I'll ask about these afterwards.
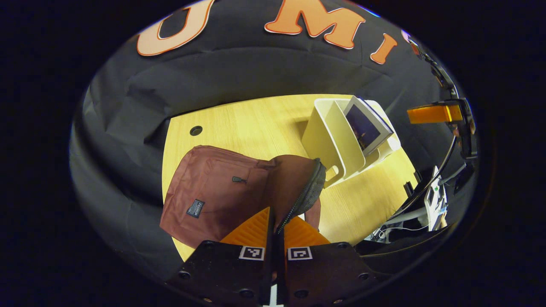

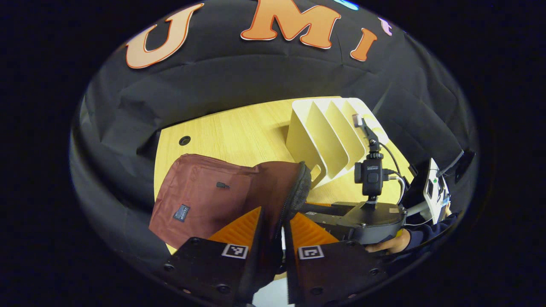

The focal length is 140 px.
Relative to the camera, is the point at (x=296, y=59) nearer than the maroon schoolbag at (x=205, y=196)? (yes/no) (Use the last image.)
No.
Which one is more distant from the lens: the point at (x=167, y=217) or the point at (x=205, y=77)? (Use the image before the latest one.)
The point at (x=205, y=77).
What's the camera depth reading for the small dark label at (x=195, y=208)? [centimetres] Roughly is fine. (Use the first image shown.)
Around 26 cm.
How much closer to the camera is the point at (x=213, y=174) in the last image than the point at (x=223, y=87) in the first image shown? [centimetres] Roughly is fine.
14 cm.
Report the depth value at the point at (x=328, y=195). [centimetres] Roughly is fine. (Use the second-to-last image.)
Around 41 cm.
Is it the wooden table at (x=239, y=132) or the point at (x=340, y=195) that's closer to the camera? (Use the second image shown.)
The point at (x=340, y=195).
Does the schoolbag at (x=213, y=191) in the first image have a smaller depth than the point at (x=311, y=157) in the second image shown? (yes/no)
Yes.
